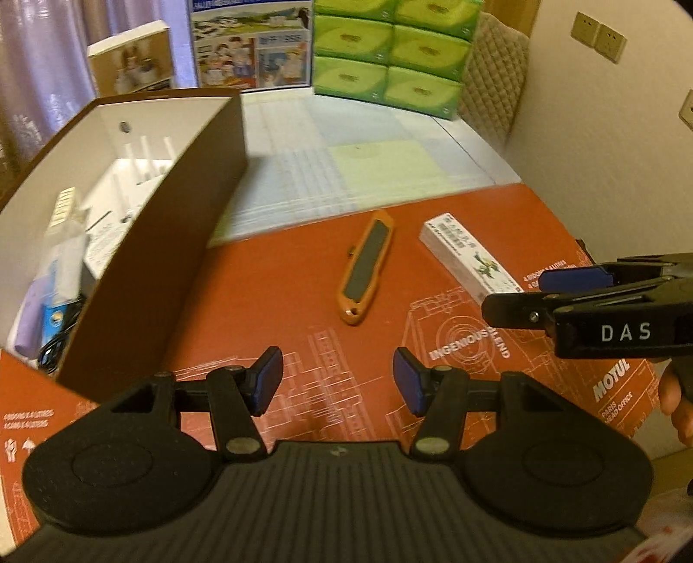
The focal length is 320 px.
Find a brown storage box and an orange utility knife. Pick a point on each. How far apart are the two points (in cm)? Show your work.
Brown storage box: pixel (119, 341), depth ≈ 18.5 cm
Orange utility knife: pixel (359, 282), depth ≈ 29.5 cm
Offset in the image plane ≈ 17.8 cm
Depth offset = 29.5 - 18.5 = 11.0 cm
Distance = √(offset in the image plane² + depth offset²) = √(17.8² + 11.0²) = 20.9 cm
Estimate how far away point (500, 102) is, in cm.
75.6
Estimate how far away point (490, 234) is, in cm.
37.1
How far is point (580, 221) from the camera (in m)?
0.755
